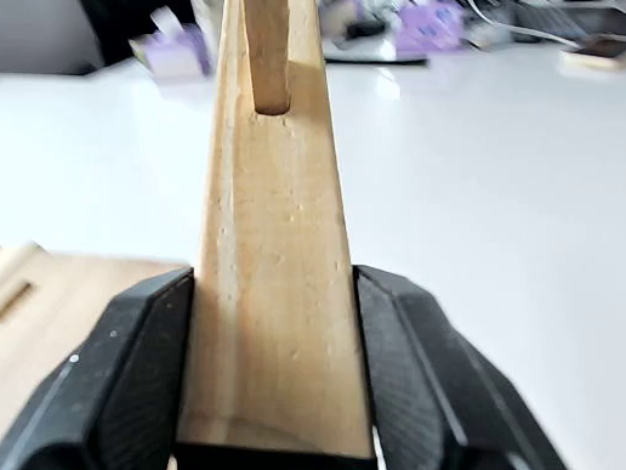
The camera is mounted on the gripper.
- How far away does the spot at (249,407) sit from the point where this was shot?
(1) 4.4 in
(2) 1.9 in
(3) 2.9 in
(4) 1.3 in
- (3)
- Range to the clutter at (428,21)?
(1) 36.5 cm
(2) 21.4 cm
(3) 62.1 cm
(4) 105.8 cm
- (3)
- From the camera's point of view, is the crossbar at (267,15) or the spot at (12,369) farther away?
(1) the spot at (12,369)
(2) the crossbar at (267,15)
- (1)
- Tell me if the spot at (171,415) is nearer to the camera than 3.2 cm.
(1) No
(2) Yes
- (1)
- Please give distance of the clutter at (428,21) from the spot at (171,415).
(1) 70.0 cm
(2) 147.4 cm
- (1)
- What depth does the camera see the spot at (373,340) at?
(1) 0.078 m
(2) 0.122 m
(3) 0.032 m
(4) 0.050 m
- (1)
